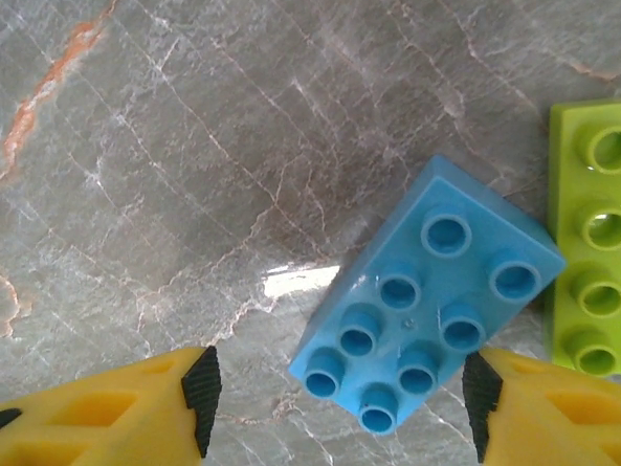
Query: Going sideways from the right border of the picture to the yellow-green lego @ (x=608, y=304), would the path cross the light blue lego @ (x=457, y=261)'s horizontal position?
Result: No.
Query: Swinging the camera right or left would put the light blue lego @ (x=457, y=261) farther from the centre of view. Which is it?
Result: Left.
